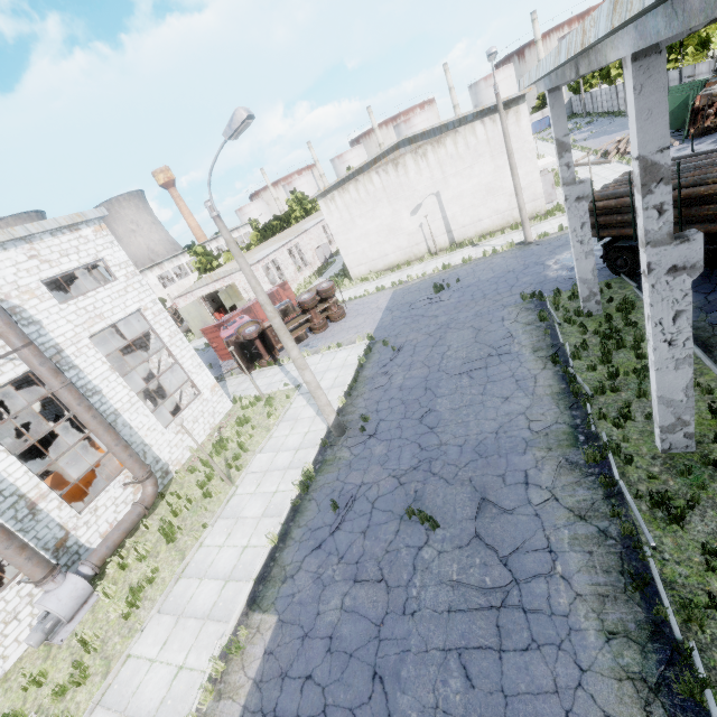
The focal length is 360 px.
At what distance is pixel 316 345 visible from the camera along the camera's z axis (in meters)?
23.3

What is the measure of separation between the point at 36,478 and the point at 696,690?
17.2 meters

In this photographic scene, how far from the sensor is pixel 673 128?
3100 centimetres

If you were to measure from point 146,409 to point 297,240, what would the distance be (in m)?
33.9

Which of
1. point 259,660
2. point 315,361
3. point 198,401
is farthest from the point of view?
point 315,361

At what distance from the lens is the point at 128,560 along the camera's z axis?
12.5m

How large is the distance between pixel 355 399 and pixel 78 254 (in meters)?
13.1

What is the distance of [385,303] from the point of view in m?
24.7

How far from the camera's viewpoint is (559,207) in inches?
1016

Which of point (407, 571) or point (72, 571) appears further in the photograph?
point (72, 571)

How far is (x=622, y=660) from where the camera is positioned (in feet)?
18.3

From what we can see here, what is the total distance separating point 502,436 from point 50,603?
14410mm

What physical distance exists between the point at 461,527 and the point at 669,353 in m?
5.66

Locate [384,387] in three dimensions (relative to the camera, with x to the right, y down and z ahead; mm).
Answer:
(1133, 1230, 15430)

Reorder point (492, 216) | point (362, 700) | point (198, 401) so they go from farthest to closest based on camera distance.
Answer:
1. point (492, 216)
2. point (198, 401)
3. point (362, 700)

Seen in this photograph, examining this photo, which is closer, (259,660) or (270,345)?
(259,660)

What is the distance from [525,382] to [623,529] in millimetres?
5626

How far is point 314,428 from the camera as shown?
49.1 feet

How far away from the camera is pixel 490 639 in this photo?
6.51m

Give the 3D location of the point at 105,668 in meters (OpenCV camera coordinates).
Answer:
(-6.58, 8.07, 9.34)

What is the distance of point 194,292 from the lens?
40625 mm

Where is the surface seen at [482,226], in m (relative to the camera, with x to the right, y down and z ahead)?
(9.71, -10.33, 28.12)

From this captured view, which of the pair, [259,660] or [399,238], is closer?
[259,660]
